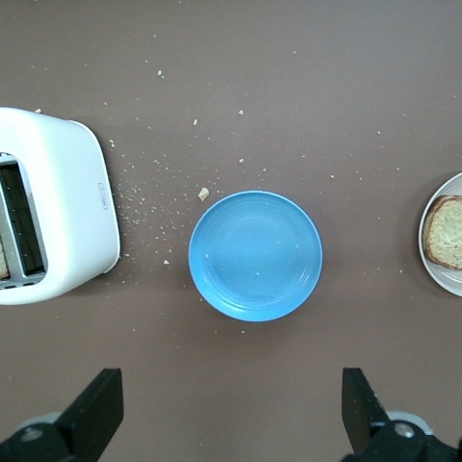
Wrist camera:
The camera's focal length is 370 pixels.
Q: Is the horizontal gap from the white toaster to the right edge bigger than half the image width?
A: yes
Q: Seen from the wrist camera, if the arm fetches the white toaster and brings it back to the gripper's starting point, is the trip back a move to the left?
A: no
